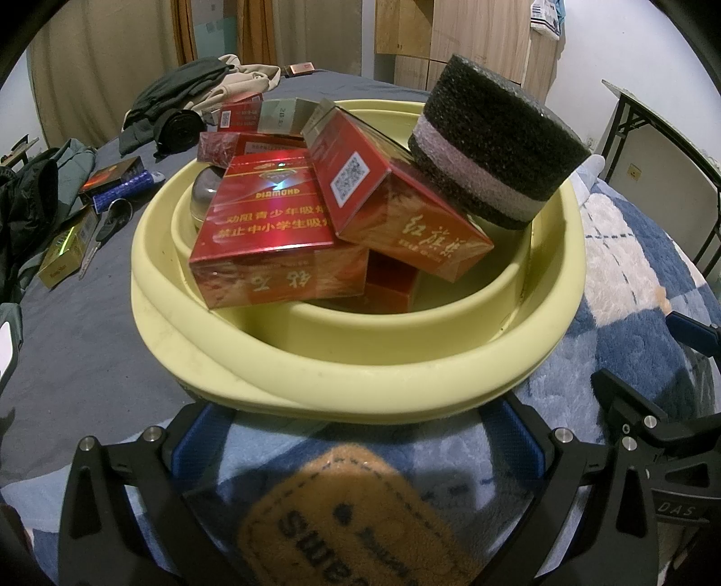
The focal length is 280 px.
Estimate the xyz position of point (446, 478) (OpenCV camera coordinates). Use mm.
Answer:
(33, 64, 82)

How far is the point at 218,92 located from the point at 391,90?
0.893 ft

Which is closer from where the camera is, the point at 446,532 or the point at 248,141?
the point at 446,532

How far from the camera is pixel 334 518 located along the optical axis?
0.074 metres

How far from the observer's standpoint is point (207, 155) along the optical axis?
0.418ft

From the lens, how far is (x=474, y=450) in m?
0.088

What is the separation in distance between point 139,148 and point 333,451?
463mm

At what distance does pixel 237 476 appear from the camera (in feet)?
0.260

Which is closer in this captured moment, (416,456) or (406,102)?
(416,456)

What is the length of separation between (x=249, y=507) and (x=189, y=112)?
1.189 feet

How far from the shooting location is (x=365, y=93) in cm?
33.7

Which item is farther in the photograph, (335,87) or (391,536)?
(335,87)

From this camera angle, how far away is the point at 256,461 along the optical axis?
0.269ft

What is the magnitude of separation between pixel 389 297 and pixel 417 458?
2.32 inches

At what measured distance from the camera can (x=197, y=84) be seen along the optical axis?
11.41 inches

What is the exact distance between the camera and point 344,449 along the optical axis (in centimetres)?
8.6

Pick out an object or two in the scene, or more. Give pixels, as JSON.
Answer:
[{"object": "yellow box", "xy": [63, 252]}, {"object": "blue tube", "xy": [126, 188]}, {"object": "pale yellow basin", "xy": [360, 365]}, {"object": "dark box", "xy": [107, 175]}, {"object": "black foam cylinder", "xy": [495, 139]}, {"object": "metal tin", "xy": [205, 199]}]

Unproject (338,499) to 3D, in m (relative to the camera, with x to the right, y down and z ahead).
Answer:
(-0.006, 0.069, 0.078)
